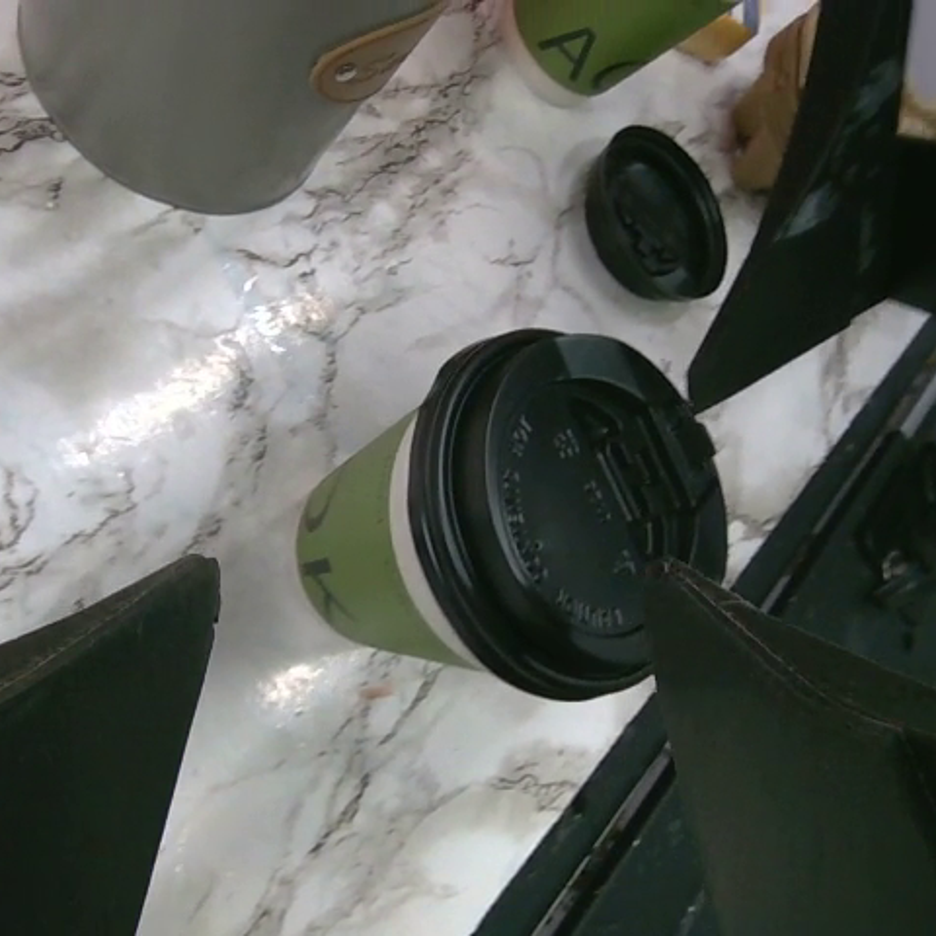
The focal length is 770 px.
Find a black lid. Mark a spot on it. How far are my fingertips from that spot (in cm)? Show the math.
Where the fingertips would meet: at (426, 573), depth: about 14.9 cm
Black lid: at (652, 205), depth: about 39.4 cm
Forward = object depth - fingertip depth = 39.4 - 14.9 = 24.5 cm
Right of the fingertips: about 10.6 cm
Down from the fingertips: about -15.9 cm
Total distance = sqrt(forward^2 + right^2 + down^2) = sqrt(24.5^2 + 10.6^2 + (-15.9)^2) = 31.1 cm
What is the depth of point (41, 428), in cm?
22.6
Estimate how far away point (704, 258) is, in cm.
40.2
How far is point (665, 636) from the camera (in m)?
0.134
